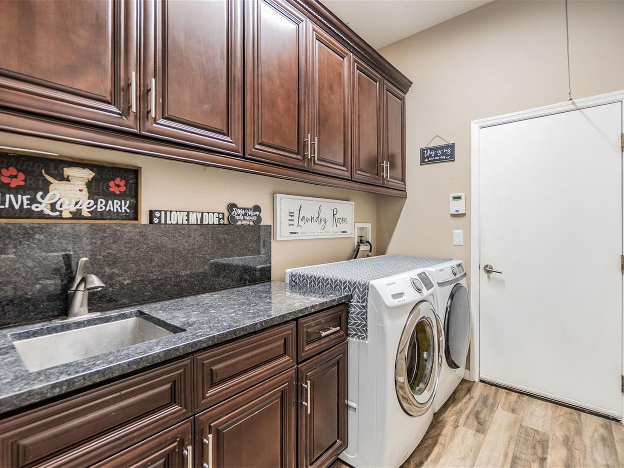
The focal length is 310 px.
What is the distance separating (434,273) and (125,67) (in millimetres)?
1824

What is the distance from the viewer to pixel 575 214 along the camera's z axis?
2.04 m

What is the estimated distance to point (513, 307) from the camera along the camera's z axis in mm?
2284

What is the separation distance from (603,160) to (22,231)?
10.0ft

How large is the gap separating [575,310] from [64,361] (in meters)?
2.84

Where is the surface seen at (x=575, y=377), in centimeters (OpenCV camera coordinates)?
(181, 99, 207)

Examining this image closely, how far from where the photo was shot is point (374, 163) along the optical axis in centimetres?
232

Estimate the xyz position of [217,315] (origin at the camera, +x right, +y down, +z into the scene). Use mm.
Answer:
(-374, 323, 1232)

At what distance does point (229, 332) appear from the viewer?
1.05m

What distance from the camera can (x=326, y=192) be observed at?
8.01 ft

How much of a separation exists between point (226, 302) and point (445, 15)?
275 cm

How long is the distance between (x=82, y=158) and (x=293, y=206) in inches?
46.5

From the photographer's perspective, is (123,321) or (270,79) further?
(270,79)

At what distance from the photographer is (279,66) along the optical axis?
1.58 metres

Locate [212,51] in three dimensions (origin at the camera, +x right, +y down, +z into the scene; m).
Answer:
(-0.42, -0.77, 1.31)

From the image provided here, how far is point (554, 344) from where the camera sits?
2140 millimetres

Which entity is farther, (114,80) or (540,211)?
(540,211)

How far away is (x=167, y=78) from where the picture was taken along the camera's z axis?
1179 mm

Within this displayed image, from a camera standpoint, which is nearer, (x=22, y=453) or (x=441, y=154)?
(x=22, y=453)

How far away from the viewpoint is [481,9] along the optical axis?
237cm

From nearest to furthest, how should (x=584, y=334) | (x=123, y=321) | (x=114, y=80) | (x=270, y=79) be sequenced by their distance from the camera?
1. (x=114, y=80)
2. (x=123, y=321)
3. (x=270, y=79)
4. (x=584, y=334)

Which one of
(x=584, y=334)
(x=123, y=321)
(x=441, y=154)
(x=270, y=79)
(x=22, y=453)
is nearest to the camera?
(x=22, y=453)

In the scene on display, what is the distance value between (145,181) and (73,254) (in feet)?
1.39
